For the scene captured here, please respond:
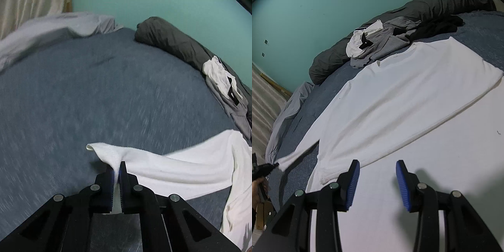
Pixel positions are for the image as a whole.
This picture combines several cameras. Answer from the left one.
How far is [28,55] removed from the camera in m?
0.311

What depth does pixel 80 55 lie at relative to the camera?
0.378 meters

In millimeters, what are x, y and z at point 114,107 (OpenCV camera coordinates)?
(-24, -41, 263)

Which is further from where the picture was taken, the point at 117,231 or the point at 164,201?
the point at 117,231

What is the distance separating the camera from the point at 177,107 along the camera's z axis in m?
0.330

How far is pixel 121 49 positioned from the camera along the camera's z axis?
0.511 metres

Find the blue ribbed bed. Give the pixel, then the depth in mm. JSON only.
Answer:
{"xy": [47, 116], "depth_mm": 203}

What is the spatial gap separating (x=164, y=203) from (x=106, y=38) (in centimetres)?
80.5

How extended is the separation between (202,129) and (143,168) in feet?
0.800

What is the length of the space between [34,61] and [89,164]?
0.444 m

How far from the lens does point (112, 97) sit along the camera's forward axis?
0.916 ft

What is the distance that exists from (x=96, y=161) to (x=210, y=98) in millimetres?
575

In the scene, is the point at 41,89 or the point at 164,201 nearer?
the point at 164,201

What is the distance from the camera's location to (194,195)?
0.186m

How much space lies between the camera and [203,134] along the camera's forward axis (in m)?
0.297

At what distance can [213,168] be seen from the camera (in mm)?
227

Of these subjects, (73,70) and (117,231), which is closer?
(117,231)

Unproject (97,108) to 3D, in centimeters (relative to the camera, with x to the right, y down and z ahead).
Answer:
(-6.0, -3.7, 24.8)
